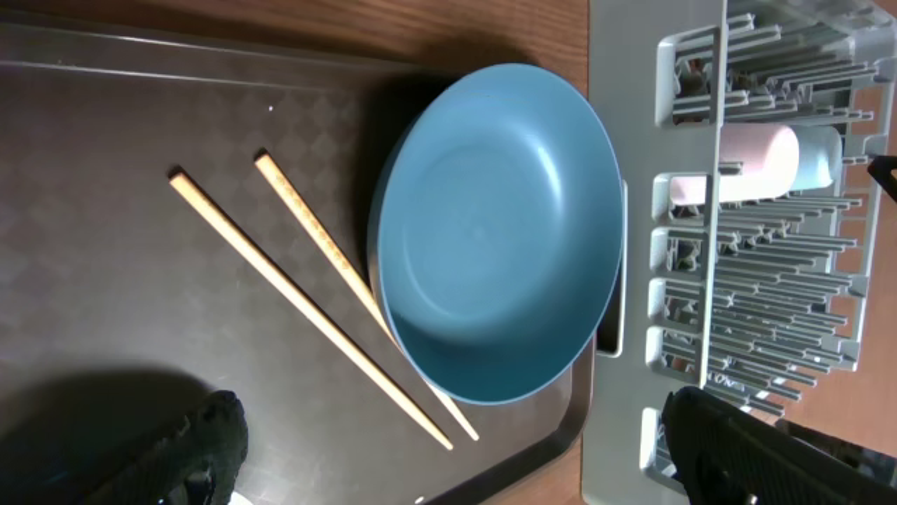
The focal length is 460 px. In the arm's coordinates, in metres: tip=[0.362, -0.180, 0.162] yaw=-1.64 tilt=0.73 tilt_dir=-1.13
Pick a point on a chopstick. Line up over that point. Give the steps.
Chopstick: at (182, 183)
Going straight down, the gripper lands at: (242, 285)
Error right in the picture ≈ -0.023 m
Error up in the picture ≈ 0.049 m
Picture right, in the arm's axes = (cos(yaw), sin(yaw)) = (cos(-1.64), sin(-1.64)) = (-0.069, -0.998)
Picture up, in the arm's axes = (-sin(yaw), cos(yaw)) = (0.998, -0.069)
Move = error right × picture right + error up × picture up = -0.023 × (-0.069, -0.998) + 0.049 × (0.998, -0.069) = (0.050, 0.020) m
New position = tip + move = (0.362, -0.180) + (0.050, 0.020) = (0.412, -0.160) m
Distance to move = √(0.050² + 0.020²) = 0.054 m
Lined up already (within 0.02 m)? 0.054 ≥ 0.02, so no
